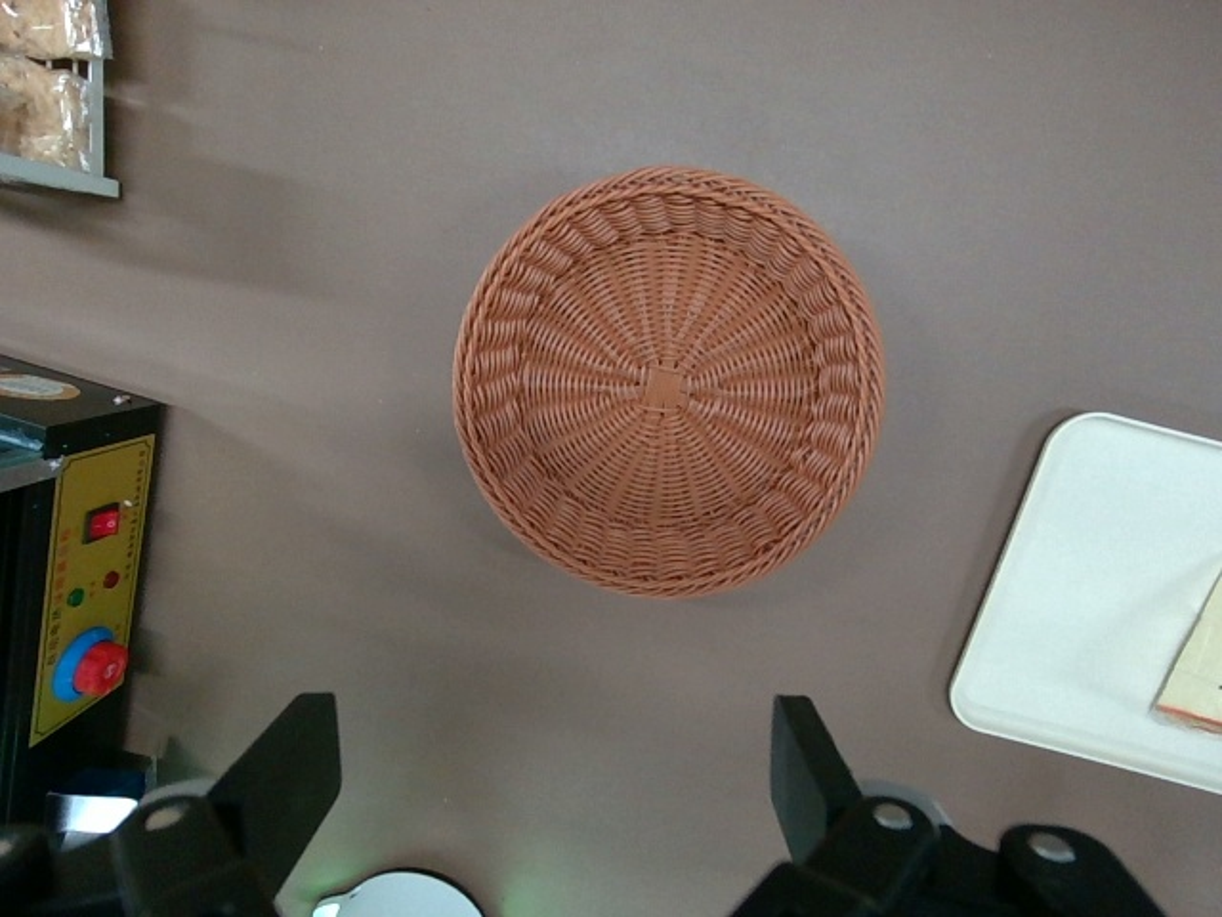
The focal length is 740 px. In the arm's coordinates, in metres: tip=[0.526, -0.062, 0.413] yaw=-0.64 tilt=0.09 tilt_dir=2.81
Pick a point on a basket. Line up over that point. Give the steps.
Basket: pixel (503, 383)
Where the gripper would land: (644, 434)
Gap right in the image ≈ -0.103 m
Gap up in the image ≈ 0.041 m
Image right, in the arm's axes = (cos(yaw), sin(yaw)) = (cos(-0.64), sin(-0.64)) = (0.802, -0.597)
Image up, in the arm's axes = (-sin(yaw), cos(yaw)) = (0.597, 0.802)
Move = gap right × image right + gap up × image up = -0.103 × (0.802, -0.597) + 0.041 × (0.597, 0.802) = (-0.058, 0.094) m
New position = tip + move = (0.526, -0.062) + (-0.058, 0.094) = (0.468, 0.032) m
Length of the move = √((-0.058)² + 0.094²) = 0.110 m
Lined up already (within 0.02 m)? 0.110 ≥ 0.02, so no
